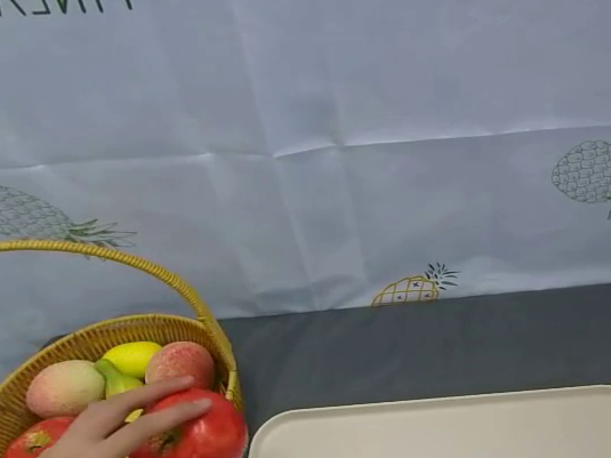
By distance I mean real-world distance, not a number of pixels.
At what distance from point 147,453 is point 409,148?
39.4cm

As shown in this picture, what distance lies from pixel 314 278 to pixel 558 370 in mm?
324

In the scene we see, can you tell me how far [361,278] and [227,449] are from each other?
0.344 metres

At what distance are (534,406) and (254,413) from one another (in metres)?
0.317

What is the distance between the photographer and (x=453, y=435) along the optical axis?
1.681 ft

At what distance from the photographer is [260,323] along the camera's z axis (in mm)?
743

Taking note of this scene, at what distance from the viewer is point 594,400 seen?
502 mm

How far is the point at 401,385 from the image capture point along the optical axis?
59.0 centimetres

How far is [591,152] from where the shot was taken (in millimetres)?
544

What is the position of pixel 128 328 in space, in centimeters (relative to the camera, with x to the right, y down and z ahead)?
(-20.7, 13.5, 67.5)

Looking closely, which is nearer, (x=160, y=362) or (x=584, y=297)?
(x=160, y=362)

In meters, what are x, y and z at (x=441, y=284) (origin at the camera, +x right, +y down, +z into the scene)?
(0.182, 0.081, 0.688)

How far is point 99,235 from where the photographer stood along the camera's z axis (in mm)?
651

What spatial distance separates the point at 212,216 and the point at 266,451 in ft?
0.948

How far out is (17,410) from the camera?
0.611m

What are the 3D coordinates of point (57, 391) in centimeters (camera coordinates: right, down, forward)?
(-25.5, 19.2, 59.7)

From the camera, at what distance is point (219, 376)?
64.0 centimetres

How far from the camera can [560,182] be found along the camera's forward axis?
1.887ft

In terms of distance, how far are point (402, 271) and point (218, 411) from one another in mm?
361
